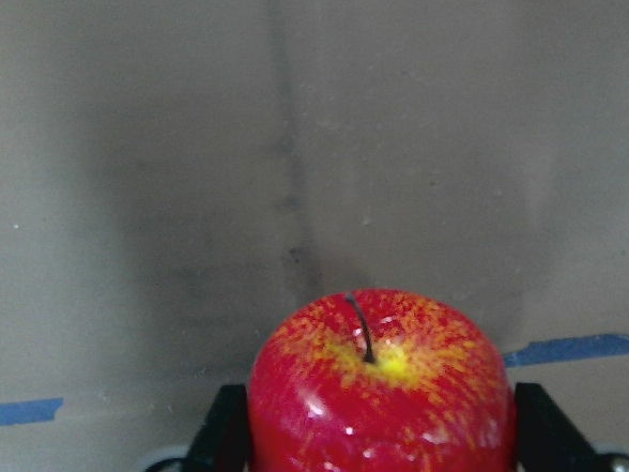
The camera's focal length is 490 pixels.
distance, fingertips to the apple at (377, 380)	39 mm
